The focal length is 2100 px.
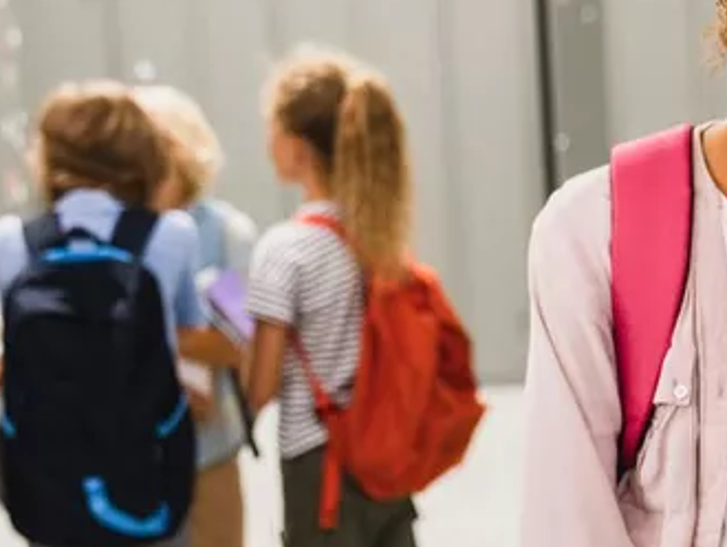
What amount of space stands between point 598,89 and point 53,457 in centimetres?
498

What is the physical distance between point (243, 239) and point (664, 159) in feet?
8.50

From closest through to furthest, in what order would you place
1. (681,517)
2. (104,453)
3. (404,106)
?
(681,517) → (104,453) → (404,106)

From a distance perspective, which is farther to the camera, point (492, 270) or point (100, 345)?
point (492, 270)

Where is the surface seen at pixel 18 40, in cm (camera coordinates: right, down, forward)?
(-135, -91, 831)

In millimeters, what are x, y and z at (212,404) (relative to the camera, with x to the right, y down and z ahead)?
(-294, 255, 4093)

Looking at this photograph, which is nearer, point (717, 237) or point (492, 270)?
point (717, 237)

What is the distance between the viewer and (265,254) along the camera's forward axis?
377 cm

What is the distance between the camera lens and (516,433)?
25.8 feet

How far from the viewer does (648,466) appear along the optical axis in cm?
170

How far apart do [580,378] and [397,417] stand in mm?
2035

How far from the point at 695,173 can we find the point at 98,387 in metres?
1.91

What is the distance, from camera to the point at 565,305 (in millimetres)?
1702

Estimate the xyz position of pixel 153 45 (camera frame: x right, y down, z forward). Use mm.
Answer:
(-824, -892, 8324)

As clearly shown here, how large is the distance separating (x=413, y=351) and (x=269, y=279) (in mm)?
287

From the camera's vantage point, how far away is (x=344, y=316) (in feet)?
12.3

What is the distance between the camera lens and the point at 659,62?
8.14m

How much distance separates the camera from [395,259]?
12.3 feet

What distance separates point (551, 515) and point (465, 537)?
4779 mm

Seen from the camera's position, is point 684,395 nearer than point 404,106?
Yes

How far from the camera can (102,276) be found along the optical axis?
349 centimetres

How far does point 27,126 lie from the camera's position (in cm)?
826

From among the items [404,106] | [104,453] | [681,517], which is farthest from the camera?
[404,106]
